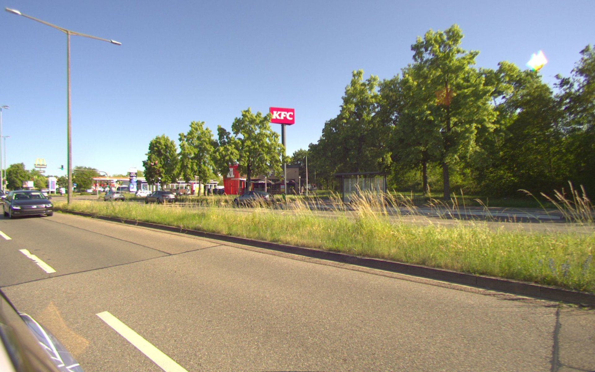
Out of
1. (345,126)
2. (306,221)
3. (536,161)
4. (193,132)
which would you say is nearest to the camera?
(306,221)

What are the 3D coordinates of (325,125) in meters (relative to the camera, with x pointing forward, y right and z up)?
(32.24, 3.42, 6.05)

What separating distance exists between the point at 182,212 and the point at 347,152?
19.1m

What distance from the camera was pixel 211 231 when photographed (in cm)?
914

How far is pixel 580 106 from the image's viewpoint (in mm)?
20534

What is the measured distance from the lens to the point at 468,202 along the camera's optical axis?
887 inches

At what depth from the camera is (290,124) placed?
53.9 metres

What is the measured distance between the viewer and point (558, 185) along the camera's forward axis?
23008 mm

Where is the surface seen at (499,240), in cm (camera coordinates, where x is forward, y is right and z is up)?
(546, 365, -95)

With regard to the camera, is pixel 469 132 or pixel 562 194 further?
pixel 562 194

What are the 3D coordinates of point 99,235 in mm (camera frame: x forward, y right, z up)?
(9827, -6156, -1555)

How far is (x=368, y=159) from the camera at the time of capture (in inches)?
1109

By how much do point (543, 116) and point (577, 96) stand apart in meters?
2.59

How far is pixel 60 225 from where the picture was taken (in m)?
12.8

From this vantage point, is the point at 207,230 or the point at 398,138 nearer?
the point at 207,230

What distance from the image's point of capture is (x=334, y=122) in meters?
30.4

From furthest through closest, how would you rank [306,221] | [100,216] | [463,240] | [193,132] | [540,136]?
1. [193,132]
2. [540,136]
3. [100,216]
4. [306,221]
5. [463,240]

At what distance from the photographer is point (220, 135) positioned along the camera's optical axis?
4080 centimetres

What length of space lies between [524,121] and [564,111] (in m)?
2.28

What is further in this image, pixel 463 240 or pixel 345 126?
pixel 345 126

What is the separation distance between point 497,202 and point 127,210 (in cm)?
2291

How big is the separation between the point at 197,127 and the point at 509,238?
47.5 metres

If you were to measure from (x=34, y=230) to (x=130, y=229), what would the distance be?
13.1ft
